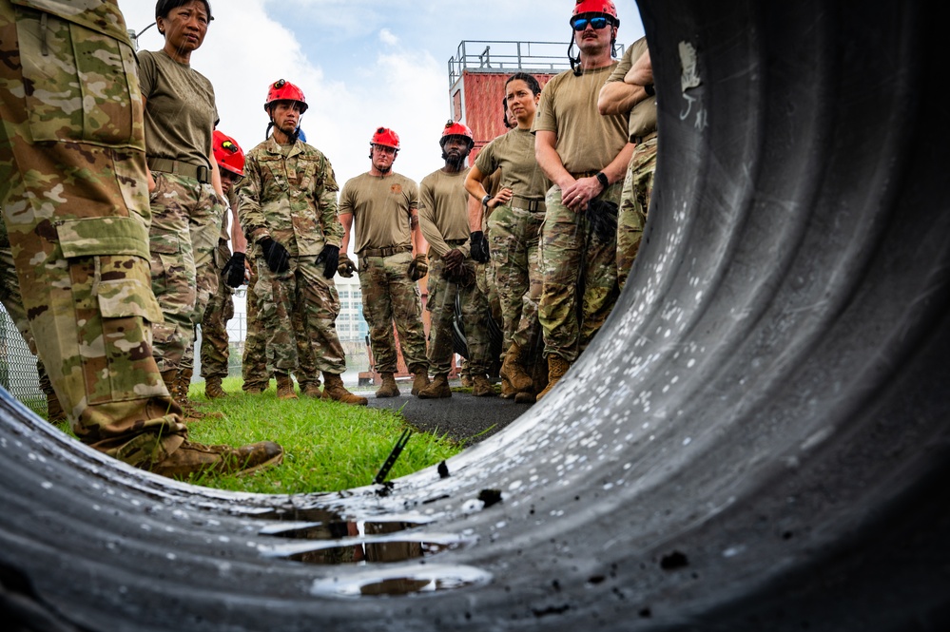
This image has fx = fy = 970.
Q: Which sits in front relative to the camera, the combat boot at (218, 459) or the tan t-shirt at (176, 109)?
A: the combat boot
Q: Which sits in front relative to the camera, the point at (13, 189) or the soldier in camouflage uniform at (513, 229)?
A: the point at (13, 189)
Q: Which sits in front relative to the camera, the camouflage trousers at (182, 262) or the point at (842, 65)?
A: the point at (842, 65)
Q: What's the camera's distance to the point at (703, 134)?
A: around 6.4 ft
